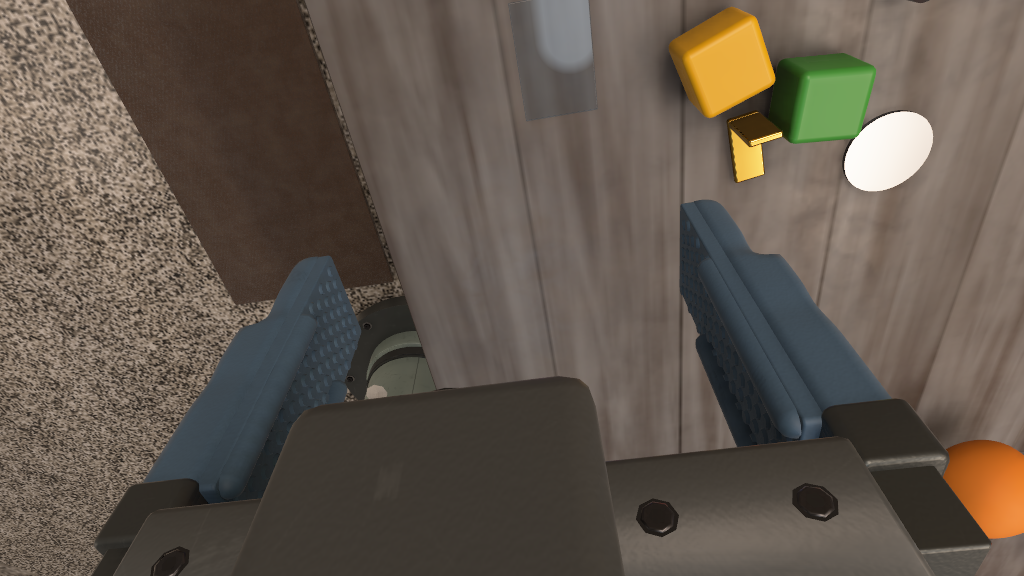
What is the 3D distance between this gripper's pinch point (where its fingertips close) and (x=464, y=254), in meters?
0.387

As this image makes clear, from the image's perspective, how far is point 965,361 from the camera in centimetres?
62.8

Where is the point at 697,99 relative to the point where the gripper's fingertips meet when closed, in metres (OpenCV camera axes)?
(0.139, -0.135, 0.256)

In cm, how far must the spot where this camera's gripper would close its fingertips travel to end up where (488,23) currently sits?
33.2

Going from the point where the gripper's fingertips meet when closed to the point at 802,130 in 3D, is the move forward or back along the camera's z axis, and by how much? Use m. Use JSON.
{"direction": "forward", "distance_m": 0.266}

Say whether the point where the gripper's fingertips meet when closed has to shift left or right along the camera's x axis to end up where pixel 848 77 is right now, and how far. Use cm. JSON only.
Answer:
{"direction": "right", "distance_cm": 24.3}

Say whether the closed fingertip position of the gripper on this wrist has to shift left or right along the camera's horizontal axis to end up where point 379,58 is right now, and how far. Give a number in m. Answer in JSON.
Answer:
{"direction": "left", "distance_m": 0.103}

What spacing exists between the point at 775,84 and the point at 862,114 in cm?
6.7

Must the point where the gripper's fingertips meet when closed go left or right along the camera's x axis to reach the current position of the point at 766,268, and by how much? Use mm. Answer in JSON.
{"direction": "right", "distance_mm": 54}

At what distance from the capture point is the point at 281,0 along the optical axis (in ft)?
3.644

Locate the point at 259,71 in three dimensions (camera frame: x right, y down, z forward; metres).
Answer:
(-0.538, -0.461, 1.187)

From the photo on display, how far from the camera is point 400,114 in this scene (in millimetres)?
464

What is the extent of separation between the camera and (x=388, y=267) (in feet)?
4.828

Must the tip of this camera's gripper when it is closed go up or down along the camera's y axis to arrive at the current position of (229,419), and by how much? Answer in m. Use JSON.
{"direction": "down", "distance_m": 0.029}

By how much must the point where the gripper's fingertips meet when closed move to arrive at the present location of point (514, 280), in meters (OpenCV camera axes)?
(0.003, -0.003, 0.401)

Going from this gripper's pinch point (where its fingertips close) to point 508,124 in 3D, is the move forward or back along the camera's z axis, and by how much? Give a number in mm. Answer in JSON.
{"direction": "forward", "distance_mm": 311}

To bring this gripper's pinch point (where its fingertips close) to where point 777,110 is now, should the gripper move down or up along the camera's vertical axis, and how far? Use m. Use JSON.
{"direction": "up", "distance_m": 0.137}

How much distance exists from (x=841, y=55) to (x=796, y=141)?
7.4 centimetres

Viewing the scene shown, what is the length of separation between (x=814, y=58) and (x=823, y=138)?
62mm

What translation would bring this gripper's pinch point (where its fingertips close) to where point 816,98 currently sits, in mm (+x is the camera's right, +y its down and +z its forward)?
(225, -135, 252)
